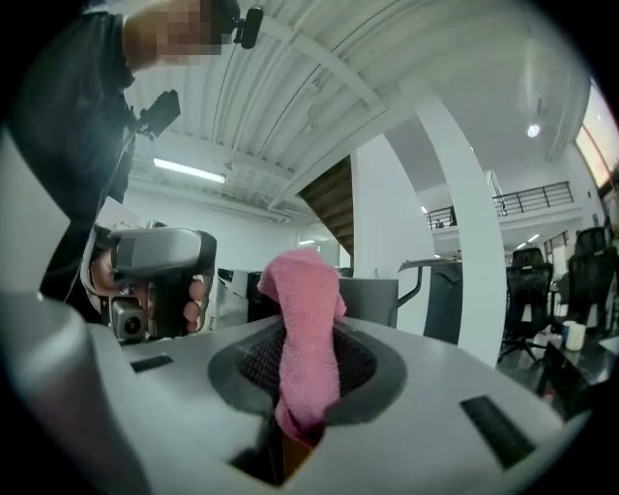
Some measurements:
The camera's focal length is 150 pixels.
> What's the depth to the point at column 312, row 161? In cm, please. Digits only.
187.2
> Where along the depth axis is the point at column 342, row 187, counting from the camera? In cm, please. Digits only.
234.4
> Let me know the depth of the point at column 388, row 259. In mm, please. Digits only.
1601
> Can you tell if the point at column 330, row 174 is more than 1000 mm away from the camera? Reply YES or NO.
YES
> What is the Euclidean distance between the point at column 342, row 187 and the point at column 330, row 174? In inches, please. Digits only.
12.6
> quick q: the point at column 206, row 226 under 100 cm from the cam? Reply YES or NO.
NO
